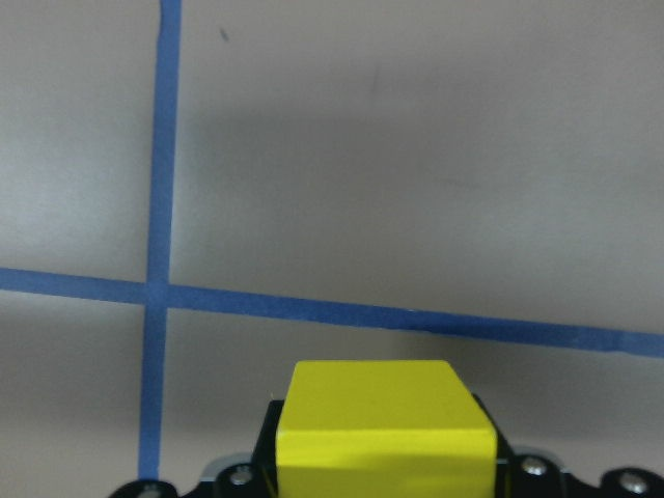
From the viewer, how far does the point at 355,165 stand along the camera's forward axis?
20.8cm

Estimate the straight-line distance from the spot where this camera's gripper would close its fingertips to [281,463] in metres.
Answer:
0.051

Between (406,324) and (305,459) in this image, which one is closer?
(305,459)

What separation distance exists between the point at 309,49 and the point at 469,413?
156mm

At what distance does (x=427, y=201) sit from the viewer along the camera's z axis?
20.8cm

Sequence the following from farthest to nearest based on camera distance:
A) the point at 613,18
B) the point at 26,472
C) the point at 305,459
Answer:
the point at 26,472
the point at 613,18
the point at 305,459

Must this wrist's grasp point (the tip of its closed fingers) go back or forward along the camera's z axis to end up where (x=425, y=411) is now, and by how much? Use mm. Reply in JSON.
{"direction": "back", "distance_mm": 33}

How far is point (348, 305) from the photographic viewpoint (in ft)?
0.701

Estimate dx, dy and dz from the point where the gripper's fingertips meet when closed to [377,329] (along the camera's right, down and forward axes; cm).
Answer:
(0.6, -2.2, 5.4)

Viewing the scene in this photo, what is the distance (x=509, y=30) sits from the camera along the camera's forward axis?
0.199m

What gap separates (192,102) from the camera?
0.681ft

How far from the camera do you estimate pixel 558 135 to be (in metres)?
0.202

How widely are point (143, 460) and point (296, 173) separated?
151 millimetres

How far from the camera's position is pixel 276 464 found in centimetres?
11.7

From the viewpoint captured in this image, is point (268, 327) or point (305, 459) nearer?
point (305, 459)

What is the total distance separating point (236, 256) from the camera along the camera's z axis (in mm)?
214

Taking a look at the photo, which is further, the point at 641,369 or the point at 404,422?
the point at 641,369

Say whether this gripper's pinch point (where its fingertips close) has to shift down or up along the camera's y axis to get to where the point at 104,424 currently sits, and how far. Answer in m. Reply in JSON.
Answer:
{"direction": "down", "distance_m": 0.024}

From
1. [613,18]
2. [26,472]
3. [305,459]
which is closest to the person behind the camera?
[305,459]

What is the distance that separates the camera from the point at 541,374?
0.213m

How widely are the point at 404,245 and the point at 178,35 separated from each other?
132mm

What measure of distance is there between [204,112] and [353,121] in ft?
0.211

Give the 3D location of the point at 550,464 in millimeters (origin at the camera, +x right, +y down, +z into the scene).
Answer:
(49, 50, 111)

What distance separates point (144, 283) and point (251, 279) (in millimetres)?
49

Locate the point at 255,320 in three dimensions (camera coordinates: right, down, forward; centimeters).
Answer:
(-3.6, 3.2, 21.6)

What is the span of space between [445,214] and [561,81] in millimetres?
73

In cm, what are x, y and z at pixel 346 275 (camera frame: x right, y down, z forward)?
(0.4, 1.2, 21.2)
